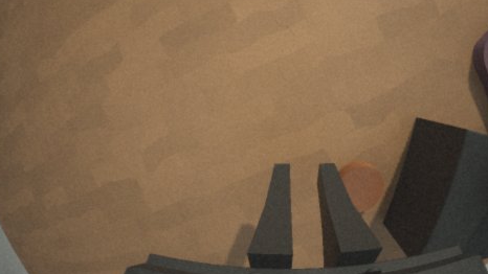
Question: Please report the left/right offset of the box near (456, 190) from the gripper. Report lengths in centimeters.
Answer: right by 7.9 centimeters

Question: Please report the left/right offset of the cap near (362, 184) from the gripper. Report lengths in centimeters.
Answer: right by 4.0 centimeters

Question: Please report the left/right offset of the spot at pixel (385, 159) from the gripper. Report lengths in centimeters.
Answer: right by 5.9 centimeters

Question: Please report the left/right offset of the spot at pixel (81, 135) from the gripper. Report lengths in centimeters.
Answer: left by 16.8 centimeters

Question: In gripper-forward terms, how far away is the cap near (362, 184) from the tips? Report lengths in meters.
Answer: approx. 0.018 meters

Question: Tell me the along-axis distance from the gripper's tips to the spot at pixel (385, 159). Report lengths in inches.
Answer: approx. 1.3 inches

